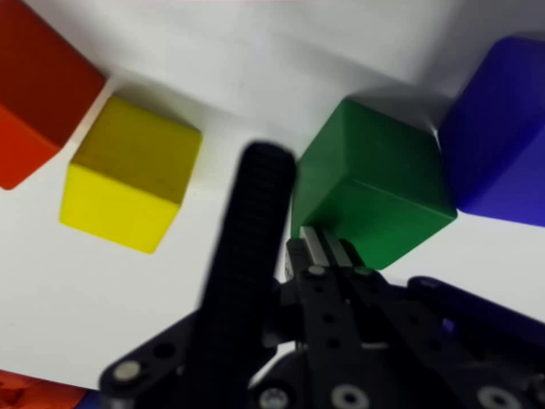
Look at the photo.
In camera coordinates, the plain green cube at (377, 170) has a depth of 150 millimeters.
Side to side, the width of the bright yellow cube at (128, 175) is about 49 millimeters.
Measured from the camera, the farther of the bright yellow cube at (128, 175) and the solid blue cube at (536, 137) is the bright yellow cube.
